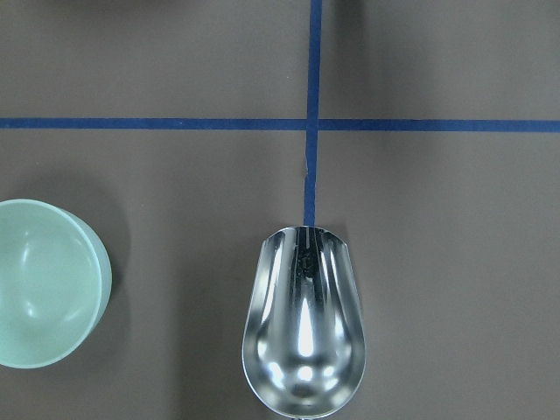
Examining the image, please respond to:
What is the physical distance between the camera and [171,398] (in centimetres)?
37.0

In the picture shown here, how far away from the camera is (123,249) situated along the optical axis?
1.229 feet

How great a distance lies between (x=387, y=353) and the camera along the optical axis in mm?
353

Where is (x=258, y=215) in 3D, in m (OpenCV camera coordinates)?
(-0.020, 0.006, 0.362)

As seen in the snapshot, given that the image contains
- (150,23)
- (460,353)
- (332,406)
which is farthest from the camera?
(150,23)

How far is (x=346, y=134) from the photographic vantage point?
1.164 feet

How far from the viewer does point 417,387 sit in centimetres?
35.1

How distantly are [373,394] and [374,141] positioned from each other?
0.221 metres

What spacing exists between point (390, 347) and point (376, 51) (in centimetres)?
25.9

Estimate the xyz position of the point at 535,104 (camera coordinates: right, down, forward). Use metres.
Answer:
(0.215, -0.088, 0.340)

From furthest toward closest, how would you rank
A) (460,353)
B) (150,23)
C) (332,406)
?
(150,23)
(460,353)
(332,406)

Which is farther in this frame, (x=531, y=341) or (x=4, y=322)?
(x=4, y=322)

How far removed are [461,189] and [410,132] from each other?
6.5 cm

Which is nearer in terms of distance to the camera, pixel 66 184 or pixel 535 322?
pixel 535 322

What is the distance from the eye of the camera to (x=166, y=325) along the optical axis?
1.217 ft

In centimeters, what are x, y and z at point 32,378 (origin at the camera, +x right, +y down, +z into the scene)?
(-23.7, 16.2, 38.4)

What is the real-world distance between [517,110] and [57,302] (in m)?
0.443

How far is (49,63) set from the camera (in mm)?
379

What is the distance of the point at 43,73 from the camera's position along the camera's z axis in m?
0.380

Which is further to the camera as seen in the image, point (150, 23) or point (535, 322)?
point (150, 23)

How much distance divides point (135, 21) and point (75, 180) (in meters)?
0.157

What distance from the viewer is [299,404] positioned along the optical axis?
0.326m

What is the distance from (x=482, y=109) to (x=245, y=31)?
217 millimetres
